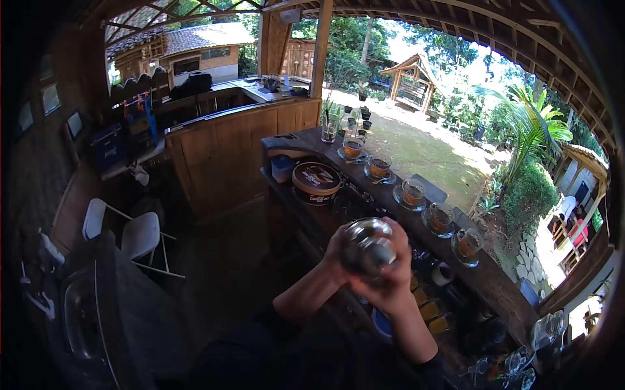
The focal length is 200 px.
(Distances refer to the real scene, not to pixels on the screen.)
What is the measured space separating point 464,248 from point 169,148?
1.670 metres

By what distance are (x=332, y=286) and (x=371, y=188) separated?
0.464 m

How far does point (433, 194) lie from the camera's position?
118.4 cm

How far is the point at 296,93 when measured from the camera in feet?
5.333

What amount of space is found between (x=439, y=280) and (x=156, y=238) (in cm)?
158.6

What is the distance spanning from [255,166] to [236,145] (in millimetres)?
292

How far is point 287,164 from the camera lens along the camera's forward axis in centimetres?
84.4

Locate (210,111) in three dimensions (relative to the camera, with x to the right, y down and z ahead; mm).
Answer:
(-1391, -1183, 2206)

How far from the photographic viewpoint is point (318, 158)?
1.069 meters

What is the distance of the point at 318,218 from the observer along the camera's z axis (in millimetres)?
812

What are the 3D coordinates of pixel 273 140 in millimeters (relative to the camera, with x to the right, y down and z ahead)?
(-196, -275, 884)

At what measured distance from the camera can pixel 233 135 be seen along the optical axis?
52.53 inches

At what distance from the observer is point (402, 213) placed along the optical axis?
2.133 feet

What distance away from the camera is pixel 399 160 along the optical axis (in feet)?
12.435

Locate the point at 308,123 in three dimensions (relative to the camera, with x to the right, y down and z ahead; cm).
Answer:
(-6.6, -70.7, 174.2)

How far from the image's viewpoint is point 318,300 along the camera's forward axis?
337mm

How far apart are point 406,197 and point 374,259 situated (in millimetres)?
519
